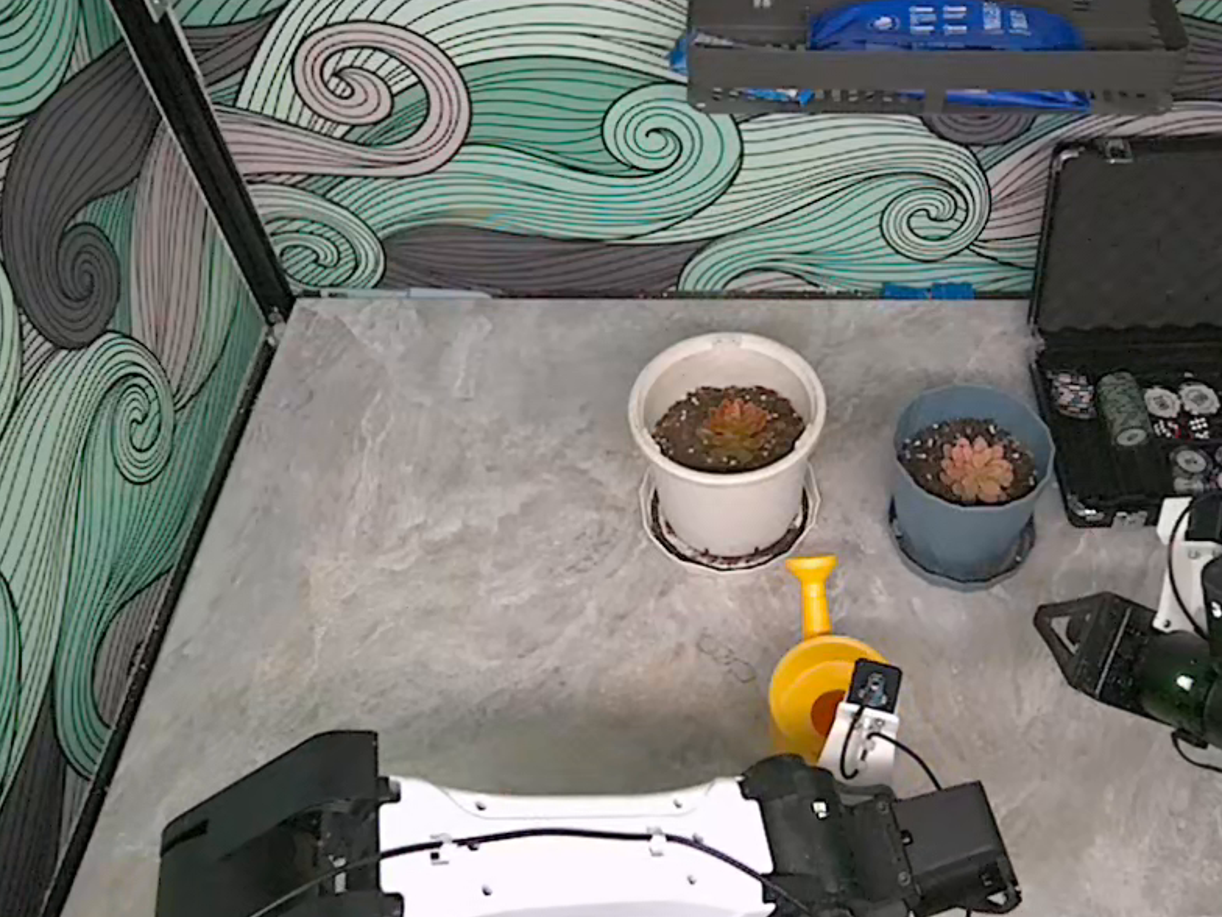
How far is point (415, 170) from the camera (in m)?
1.150
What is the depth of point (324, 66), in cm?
105.7
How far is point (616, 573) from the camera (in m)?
1.016
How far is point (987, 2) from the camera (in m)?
0.953
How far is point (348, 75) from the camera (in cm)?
106.9
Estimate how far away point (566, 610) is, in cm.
99.7
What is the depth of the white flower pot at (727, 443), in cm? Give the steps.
Physical size ≈ 19.5 cm
Opposite edges: (727, 334), (727, 552)
Size in pixels = 552 − 334 = 218 px
Focal length ≈ 1130 px
Distance from the camera = focal length × physical size ÷ size in pixels = 1130 × 19.5 ÷ 218 = 101.1 cm
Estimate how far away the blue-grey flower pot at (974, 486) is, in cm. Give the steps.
Physical size ≈ 17.5 cm
Opposite edges: (974, 387), (974, 585)
Size in pixels = 585 − 387 = 198 px
Distance from the camera = focal length × physical size ÷ size in pixels = 1130 × 17.5 ÷ 198 = 99.9 cm
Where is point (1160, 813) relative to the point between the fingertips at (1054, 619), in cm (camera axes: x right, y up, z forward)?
9.8, -16.3, 6.3
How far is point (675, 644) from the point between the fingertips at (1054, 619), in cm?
32.8
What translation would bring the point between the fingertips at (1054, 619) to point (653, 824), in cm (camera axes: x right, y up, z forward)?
-25.5, -2.6, -31.5
